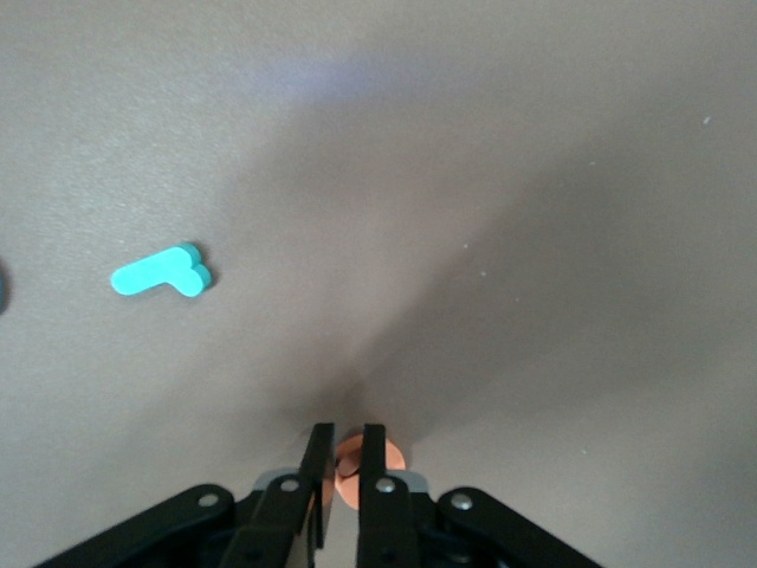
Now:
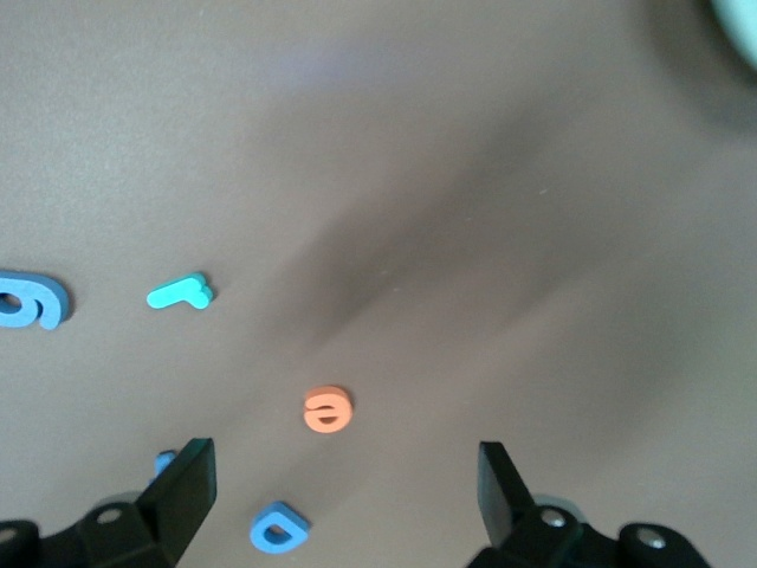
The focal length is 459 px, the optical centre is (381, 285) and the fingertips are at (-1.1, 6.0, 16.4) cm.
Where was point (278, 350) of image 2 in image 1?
[307, 366]
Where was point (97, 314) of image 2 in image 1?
[43, 307]
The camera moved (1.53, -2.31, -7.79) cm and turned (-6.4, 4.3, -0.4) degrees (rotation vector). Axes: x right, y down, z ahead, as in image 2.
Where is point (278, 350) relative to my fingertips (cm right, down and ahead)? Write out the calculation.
Match in image 1: (307, 366)
Lens distortion: small
Corrected for the turn = (307, 366) rotated by (6.4, -4.3, 0.4) degrees = (272, 314)
Disparity in y = 314 − 350 = -36 px
Pixels from centre = 314 − 285 = 29 px
Depth = (focal length × move down − pixels from centre × move ahead) ÷ disparity = (459 × (-2.31) − 29 × (-7.79)) ÷ (-36) = (-1060.29 − (-225.91)) ÷ (-36) = -834.38 ÷ (-36) = 23.2 cm
Right of the camera = (x − centre x) × depth ÷ focal length = (278 − 381) × 23.2 ÷ 459 = -5.2 cm
Down from the camera = (y − centre y) × depth ÷ focal length = (350 − 285) × 23.2 ÷ 459 = 3.3 cm
Offset = (right, down, depth) − fingertips = (-5.2, 3.3, 23.2) − (-1.1, 6.0, 16.4) = (-4.1, -2.7, 6.8) cm
Would the fingertips close on that exact spot? no
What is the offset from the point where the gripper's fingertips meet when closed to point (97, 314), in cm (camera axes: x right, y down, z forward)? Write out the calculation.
Match in image 1: (43, 307)
Lens distortion: small
Corrected for the turn = (43, 307) rotated by (6.4, -4.3, 0.4) degrees = (-14, 253)
Disparity in x = -14 − 97 = -111 px
Pixels from centre = -14 − 381 = -395 px
Depth = (focal length × move right − pixels from centre × move ahead) ÷ disparity = (459 × 1.53 − (-395) × (-7.79)) ÷ (-111) = (702.27 − 3077.05) ÷ (-111) = -2374.78 ÷ (-111) = 21.4 cm
Right of the camera ≈ -13.4 cm
Down from the camera ≈ 1.3 cm
Offset = (right, down, depth) − fingertips = (-13.4, 1.3, 21.4) − (-1.1, 6.0, 16.4) = (-12.3, -4.7, 5.0) cm
Would the fingertips close on that exact spot? no
